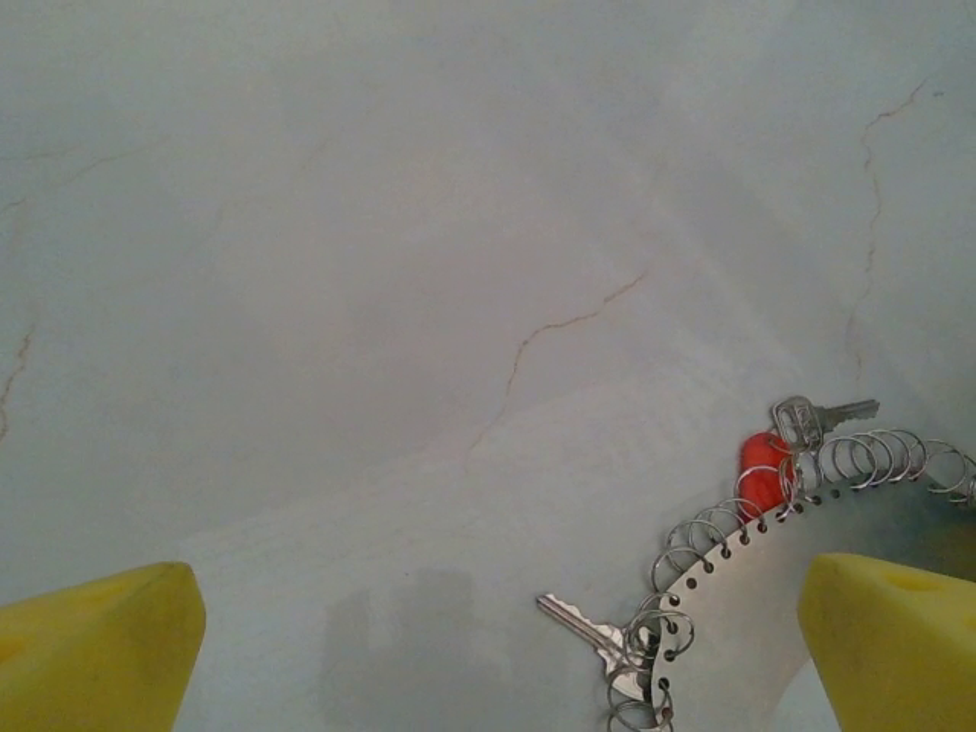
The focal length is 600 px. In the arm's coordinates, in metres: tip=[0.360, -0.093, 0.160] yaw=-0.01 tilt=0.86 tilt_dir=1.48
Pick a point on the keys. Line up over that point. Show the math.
Keys: pixel (590, 626)
Where the gripper would land: (461, 610)
Offset right in the image: about 0.049 m
Offset up in the image: about -0.006 m
Image right, in the arm's axes = (cos(yaw), sin(yaw)) = (cos(-0.01), sin(-0.01)) = (1.000, -0.010)
Image up, in the arm's axes = (-sin(yaw), cos(yaw)) = (0.010, 1.000)
Move = offset right * image right + offset up * image up = 0.049 * (1.000, -0.010) + (-0.006) * (0.010, 1.000) = (0.049, -0.006) m
New position = tip + move = (0.360, -0.093) + (0.049, -0.006) = (0.409, -0.099) m
Length of the move = sqrt(0.049^2 + (-0.006)^2) = 0.049 m
Already lined up (within 0.02 m)? 0.049 >= 0.02, so no
